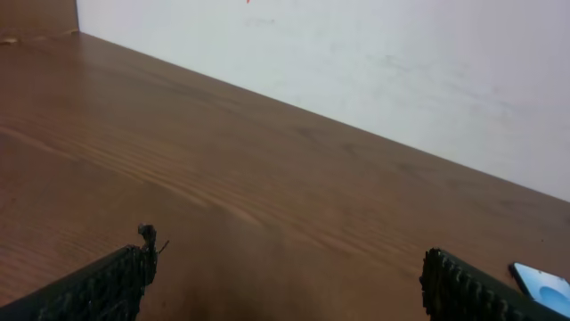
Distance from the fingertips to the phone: 0.430 m.
